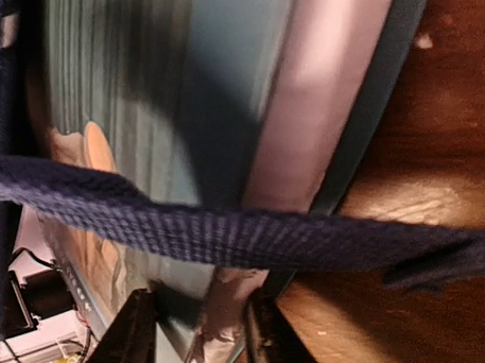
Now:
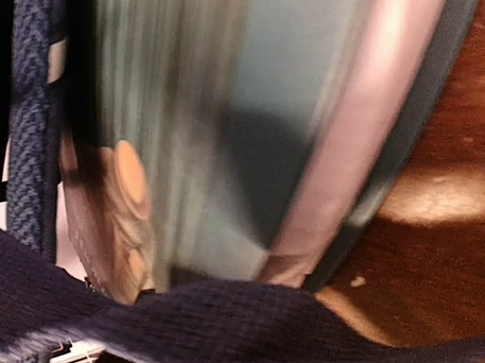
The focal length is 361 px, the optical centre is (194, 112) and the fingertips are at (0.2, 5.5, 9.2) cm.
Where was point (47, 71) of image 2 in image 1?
[0, 37]
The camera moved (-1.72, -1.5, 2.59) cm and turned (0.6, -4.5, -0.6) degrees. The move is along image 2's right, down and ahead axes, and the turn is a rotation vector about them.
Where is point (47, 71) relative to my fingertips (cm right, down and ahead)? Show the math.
Same point in image 1: (0, 37)
Lens distortion: too large to triangulate
Depth ≈ 10.2 cm
Right of the camera ≈ -4.4 cm
Down from the camera ≈ -1.2 cm
From the fingertips = (right, down, depth) - fingertips = (-4.4, -1.2, 10.2) - (0.2, 5.5, 9.2) = (-4.6, -6.7, 1.0) cm
Is that point where the fingertips would close? no
